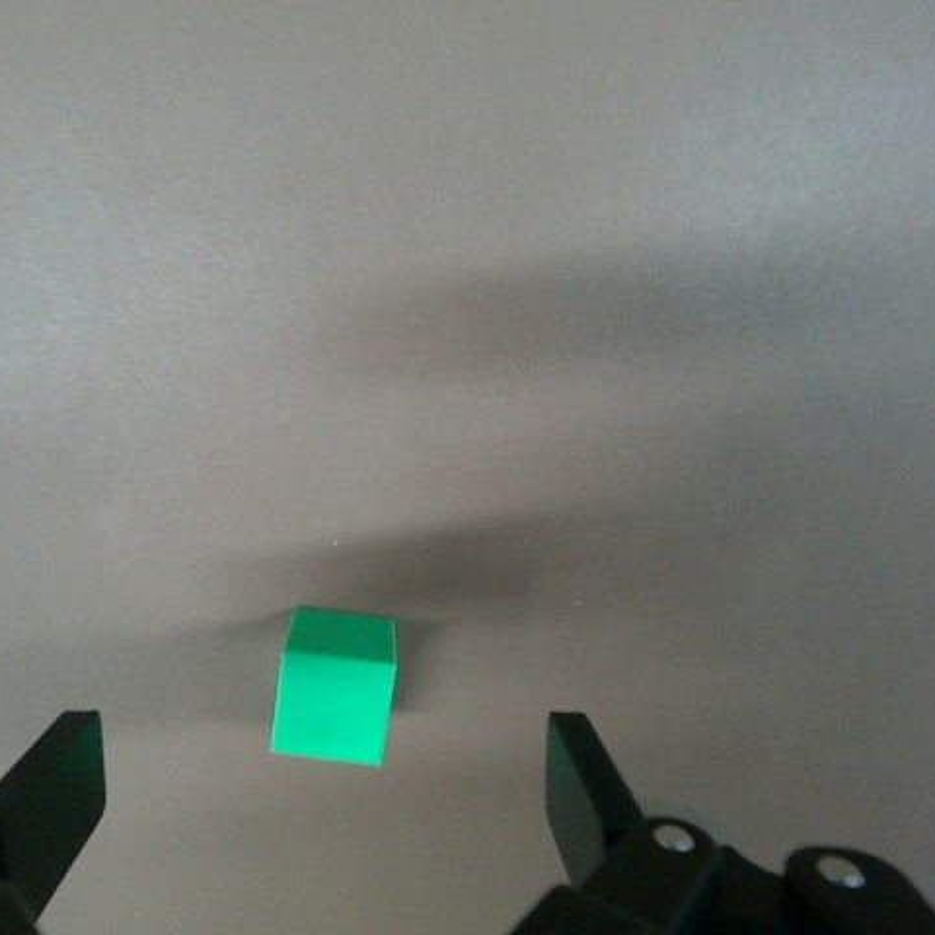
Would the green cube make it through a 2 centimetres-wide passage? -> no
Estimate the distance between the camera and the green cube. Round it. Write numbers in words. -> twenty-two centimetres
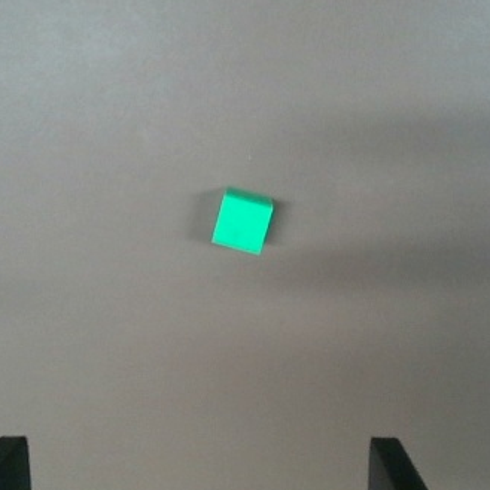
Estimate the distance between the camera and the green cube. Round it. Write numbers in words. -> forty centimetres
